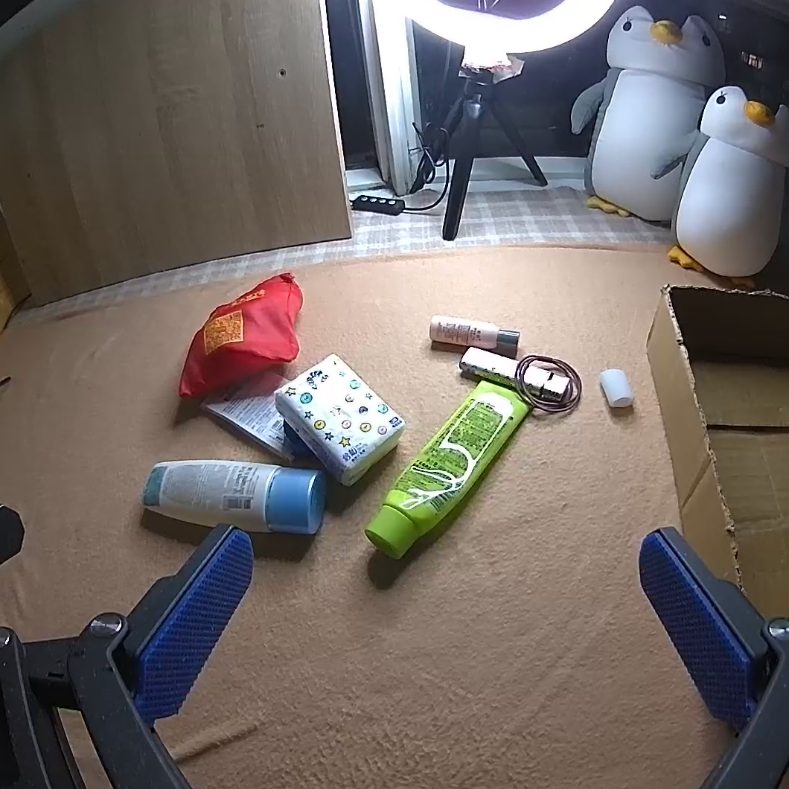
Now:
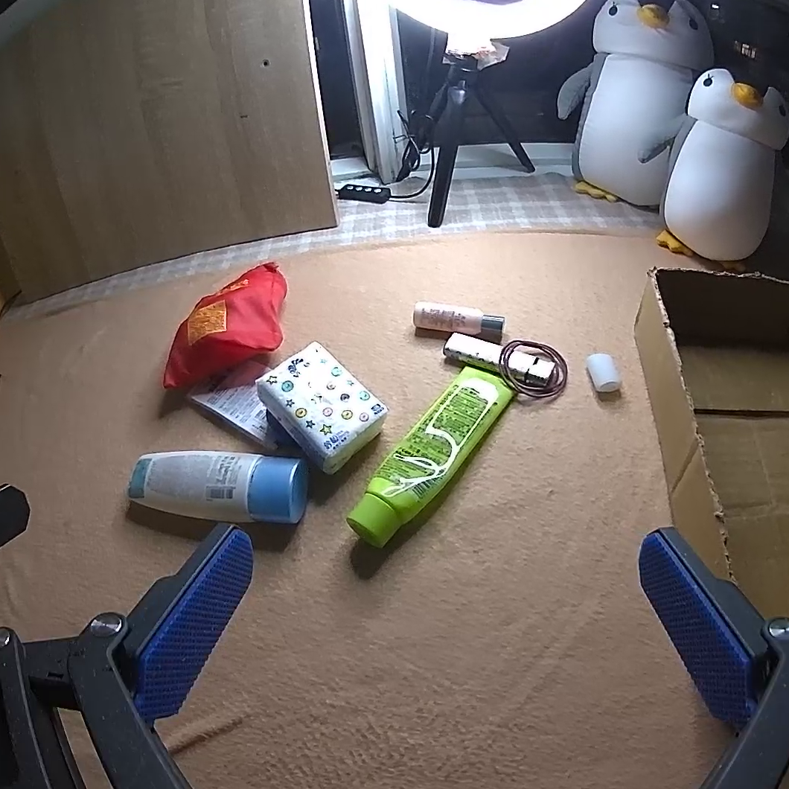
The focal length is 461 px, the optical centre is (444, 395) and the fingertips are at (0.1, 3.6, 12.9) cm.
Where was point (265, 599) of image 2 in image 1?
[281, 608]
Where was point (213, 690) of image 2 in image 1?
[226, 698]
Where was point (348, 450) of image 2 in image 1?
[366, 462]
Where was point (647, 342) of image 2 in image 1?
[659, 358]
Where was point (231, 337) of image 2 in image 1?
[248, 347]
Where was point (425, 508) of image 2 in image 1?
[442, 521]
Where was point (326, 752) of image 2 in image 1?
[341, 759]
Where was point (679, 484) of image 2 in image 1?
[691, 499]
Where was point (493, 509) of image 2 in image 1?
[509, 522]
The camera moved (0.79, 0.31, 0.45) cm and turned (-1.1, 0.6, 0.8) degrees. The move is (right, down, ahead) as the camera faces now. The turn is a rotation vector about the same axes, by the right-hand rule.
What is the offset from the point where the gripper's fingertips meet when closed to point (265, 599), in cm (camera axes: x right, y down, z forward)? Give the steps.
In image 1: (281, 608)
Lens distortion: too large to triangulate
Depth ~ 24.2 cm
Right of the camera ~ -10.7 cm
Down from the camera ~ 12.2 cm
From the fingertips = (right, down, depth) - fingertips = (-10.7, 12.2, 24.2) - (0.1, 3.6, 12.9) = (-10.8, 8.6, 11.3) cm
If I closed now, would that point be between the fingertips? no
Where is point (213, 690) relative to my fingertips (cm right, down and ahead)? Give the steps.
In image 1: (226, 698)
Lens distortion: too large to triangulate
Depth ~ 20.4 cm
Right of the camera ~ -13.6 cm
Down from the camera ~ 17.3 cm
From the fingertips = (right, down, depth) - fingertips = (-13.6, 17.3, 20.4) - (0.1, 3.6, 12.9) = (-13.7, 13.7, 7.5) cm
If I closed now, would that point be between the fingertips? no
